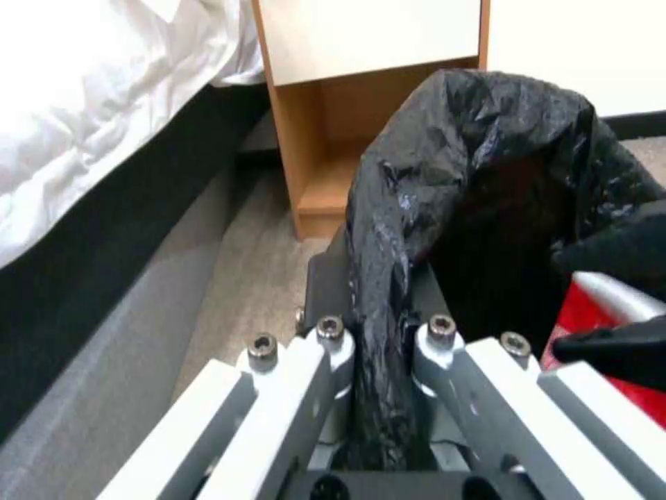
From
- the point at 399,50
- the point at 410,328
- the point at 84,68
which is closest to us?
the point at 410,328

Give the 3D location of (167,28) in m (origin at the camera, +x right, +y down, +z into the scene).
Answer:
(-0.199, -0.200, 0.406)

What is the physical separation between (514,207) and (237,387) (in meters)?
0.14

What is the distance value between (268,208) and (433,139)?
2.710ft

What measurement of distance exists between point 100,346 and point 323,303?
0.41 metres

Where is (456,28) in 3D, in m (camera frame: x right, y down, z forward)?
(0.199, -0.265, 0.537)

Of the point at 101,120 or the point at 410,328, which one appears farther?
the point at 101,120

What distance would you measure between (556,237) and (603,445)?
0.13m

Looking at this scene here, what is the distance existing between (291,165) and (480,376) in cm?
69.2

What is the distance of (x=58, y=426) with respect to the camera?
34.5 cm

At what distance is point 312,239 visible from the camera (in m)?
0.80

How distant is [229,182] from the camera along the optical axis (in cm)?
99.0

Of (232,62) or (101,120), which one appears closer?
(101,120)

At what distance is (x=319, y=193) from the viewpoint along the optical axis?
2.628ft

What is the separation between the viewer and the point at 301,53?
2.000ft

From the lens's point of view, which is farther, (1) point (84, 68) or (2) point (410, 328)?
(1) point (84, 68)

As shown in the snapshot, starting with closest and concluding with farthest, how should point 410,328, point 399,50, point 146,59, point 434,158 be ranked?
point 410,328 < point 434,158 < point 146,59 < point 399,50

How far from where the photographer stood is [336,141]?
98.9 cm

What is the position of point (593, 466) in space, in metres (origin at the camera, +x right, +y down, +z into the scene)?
(0.044, 0.027, 0.056)

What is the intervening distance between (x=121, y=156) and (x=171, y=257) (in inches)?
8.10

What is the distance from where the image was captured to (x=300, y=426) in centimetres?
7.3

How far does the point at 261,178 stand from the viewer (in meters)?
1.05

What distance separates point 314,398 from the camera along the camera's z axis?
79 millimetres
